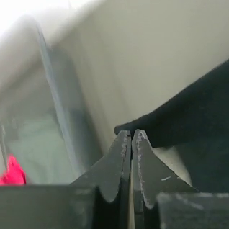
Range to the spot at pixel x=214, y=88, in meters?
0.295 m
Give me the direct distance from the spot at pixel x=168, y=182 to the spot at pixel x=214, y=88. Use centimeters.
23.6 cm
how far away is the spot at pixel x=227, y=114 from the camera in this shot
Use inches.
11.2 in
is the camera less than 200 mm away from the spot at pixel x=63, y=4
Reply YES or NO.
NO
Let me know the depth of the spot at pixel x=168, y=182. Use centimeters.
8.3 cm
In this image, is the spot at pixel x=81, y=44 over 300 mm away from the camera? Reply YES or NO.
YES
